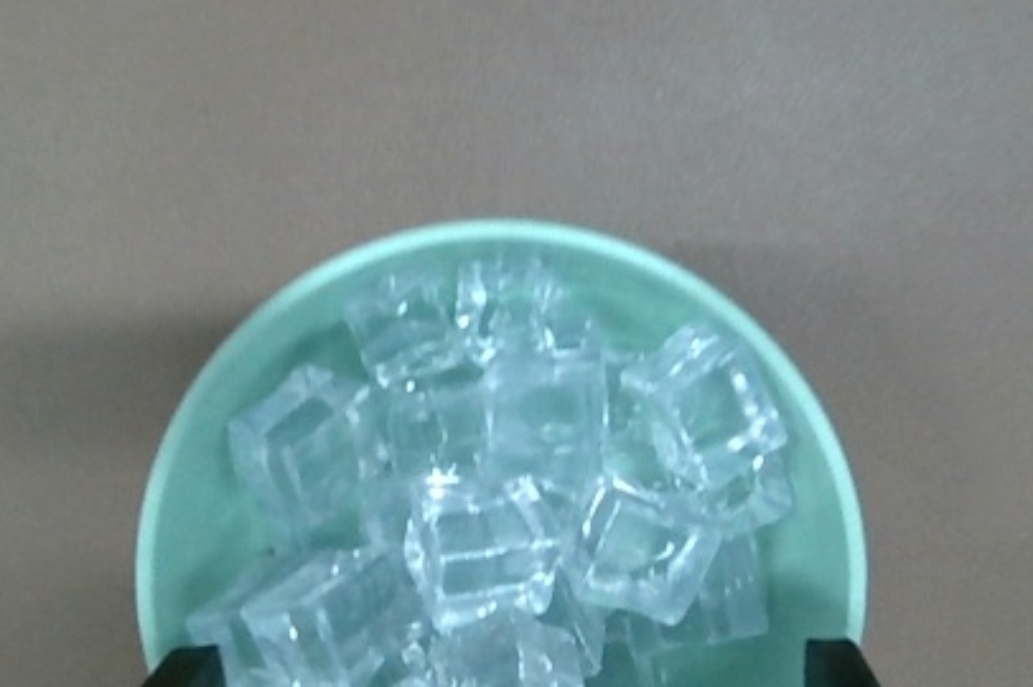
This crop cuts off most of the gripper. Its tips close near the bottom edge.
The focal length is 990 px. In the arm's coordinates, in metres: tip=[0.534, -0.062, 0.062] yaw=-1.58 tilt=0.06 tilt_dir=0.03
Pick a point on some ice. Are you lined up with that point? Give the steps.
Ice: pixel (499, 568)
Going straight down, the gripper lands at: (524, 601)
Gap right in the picture ≈ -0.004 m
Gap up in the picture ≈ 0.007 m
Picture right, in the arm's axes = (cos(yaw), sin(yaw)) = (cos(-1.58), sin(-1.58)) = (-0.009, -1.000)
Picture up, in the arm's axes = (-sin(yaw), cos(yaw)) = (1.000, -0.009)
Move = gap right × picture right + gap up × picture up = -0.004 × (-0.009, -1.000) + 0.007 × (1.000, -0.009) = (0.007, 0.004) m
Goal = tip + move = (0.534, -0.062) + (0.007, 0.004) = (0.541, -0.058) m
Length of the move = √(0.007² + 0.004²) = 0.008 m
Lined up (within 0.02 m)? 0.008 < 0.02, so yes
